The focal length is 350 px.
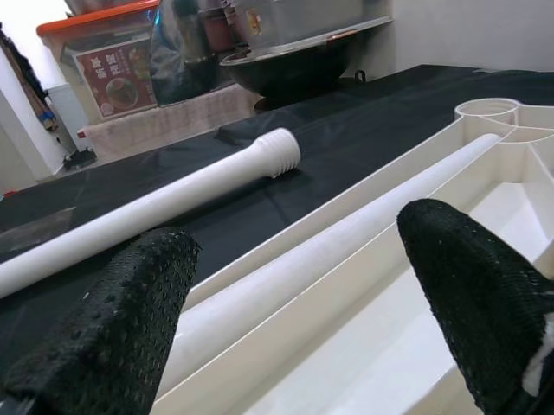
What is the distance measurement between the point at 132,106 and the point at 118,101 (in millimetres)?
41

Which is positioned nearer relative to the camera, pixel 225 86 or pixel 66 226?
pixel 66 226

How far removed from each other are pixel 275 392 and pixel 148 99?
1022 mm

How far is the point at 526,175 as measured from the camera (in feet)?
0.84

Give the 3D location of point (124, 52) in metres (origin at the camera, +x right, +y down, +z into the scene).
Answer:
(-0.425, -0.419, 0.962)

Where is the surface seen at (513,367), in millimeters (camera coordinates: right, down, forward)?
(41, 29, 60)

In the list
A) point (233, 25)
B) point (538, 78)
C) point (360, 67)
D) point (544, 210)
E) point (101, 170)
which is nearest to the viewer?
point (544, 210)

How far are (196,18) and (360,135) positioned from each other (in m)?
0.81

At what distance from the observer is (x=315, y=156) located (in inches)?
16.27

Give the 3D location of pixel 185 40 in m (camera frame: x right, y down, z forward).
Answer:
(-0.268, -0.475, 1.009)

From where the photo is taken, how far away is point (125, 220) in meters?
0.33

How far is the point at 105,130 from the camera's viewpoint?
996 mm

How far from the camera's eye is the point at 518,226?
22.6 centimetres

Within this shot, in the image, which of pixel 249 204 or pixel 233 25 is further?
pixel 233 25

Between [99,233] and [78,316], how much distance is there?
297mm

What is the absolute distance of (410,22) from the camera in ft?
2.28

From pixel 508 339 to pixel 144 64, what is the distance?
1099 mm

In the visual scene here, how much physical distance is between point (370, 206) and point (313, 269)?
6.3 cm

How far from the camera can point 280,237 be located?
24.0 centimetres

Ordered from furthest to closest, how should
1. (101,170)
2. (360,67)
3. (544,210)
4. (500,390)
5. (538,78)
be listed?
(360,67) > (101,170) > (538,78) > (544,210) > (500,390)

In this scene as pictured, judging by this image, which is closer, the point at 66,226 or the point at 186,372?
the point at 186,372

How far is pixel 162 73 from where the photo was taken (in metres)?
1.00

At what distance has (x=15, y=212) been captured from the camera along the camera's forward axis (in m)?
0.49
